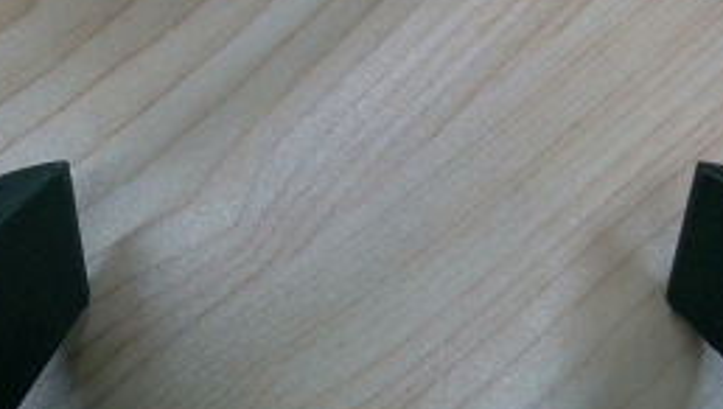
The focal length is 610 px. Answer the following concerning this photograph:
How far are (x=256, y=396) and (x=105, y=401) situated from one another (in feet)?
0.080

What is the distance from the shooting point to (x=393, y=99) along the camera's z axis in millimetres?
122

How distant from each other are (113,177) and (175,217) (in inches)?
0.58

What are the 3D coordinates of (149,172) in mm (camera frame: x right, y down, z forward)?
(-40, -6, 112)

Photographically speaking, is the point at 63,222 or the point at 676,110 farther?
the point at 676,110

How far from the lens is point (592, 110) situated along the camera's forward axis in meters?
0.123

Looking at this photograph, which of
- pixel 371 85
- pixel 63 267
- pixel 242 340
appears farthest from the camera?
pixel 371 85

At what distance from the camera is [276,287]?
10.6 cm

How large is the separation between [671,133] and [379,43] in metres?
0.060

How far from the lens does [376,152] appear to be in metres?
0.117

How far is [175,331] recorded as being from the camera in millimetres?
101

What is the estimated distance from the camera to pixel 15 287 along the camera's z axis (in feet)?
0.235

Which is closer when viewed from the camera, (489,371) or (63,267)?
(63,267)

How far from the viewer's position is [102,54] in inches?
4.81

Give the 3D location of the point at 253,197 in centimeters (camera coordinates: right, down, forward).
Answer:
(-2.0, -0.1, 11.2)

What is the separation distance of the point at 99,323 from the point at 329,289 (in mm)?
39

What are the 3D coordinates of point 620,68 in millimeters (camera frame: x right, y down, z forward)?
(53, -28, 127)

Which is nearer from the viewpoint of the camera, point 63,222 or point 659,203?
point 63,222

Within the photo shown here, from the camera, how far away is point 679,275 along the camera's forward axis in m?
0.098

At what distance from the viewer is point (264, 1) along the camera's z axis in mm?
130

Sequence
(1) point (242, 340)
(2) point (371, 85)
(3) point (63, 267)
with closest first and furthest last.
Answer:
(3) point (63, 267)
(1) point (242, 340)
(2) point (371, 85)

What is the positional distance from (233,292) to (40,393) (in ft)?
0.114

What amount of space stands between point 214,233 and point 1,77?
0.057 metres
